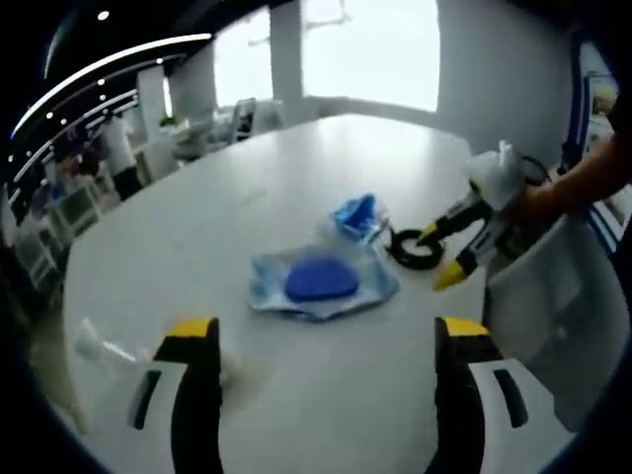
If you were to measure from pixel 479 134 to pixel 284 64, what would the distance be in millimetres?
2634

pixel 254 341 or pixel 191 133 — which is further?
pixel 191 133

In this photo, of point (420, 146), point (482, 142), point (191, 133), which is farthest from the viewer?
point (191, 133)

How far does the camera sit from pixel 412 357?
8.51 inches

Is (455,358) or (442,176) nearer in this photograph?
(455,358)

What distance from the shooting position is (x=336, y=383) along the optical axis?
0.199 metres

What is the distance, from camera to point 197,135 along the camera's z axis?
2153 millimetres

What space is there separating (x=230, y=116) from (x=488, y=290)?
10.344 feet

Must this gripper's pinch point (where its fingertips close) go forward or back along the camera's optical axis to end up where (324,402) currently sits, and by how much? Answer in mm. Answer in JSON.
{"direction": "forward", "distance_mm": 56}

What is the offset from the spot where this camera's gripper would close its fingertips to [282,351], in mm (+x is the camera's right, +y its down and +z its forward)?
(-50, 99, 108)

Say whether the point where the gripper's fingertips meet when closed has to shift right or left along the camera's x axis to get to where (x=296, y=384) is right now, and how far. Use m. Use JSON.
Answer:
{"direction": "left", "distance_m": 0.030}

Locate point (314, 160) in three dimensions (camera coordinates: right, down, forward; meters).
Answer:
(-0.035, -0.266, 0.736)

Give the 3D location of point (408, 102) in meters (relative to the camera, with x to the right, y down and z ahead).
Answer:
(0.924, -1.438, 1.846)

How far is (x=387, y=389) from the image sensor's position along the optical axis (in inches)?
7.38

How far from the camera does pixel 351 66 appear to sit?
1901 mm

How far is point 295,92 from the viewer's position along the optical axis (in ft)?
7.938

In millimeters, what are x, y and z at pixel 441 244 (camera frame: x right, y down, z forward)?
(232, 22, 368)

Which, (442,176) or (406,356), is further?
(442,176)

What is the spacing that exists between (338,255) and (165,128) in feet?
11.454

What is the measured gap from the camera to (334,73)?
2.052m

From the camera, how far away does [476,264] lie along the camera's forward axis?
0.697 ft

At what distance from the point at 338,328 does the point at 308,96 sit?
2.901 metres

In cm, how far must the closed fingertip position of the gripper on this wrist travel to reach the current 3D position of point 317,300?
16.9

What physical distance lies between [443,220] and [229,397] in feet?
1.240

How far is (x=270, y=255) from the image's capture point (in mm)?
341

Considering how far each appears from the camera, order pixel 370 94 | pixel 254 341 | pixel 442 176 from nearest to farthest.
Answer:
pixel 254 341 < pixel 442 176 < pixel 370 94

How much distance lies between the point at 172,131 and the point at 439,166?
3.315 meters
